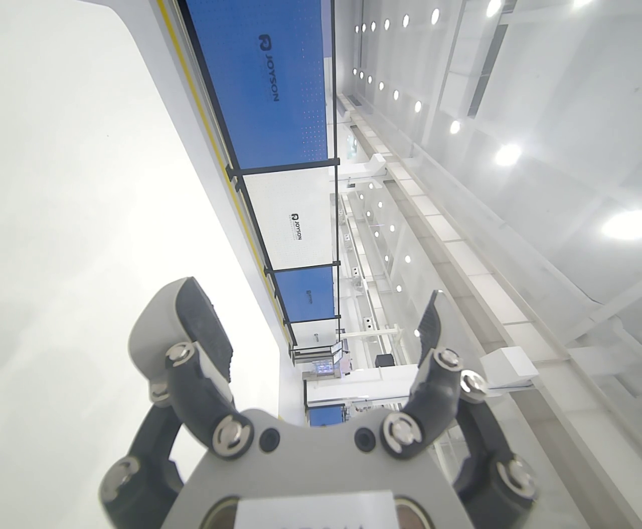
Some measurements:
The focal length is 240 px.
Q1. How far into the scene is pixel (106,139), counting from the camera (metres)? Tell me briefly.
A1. Somewhere near 0.24 m.

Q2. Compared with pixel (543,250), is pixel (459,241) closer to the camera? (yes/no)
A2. no

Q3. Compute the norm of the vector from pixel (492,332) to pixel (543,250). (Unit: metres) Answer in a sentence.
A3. They're about 1.31 m apart.

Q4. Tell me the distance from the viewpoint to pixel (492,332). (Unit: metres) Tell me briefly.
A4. Maybe 3.38 m.

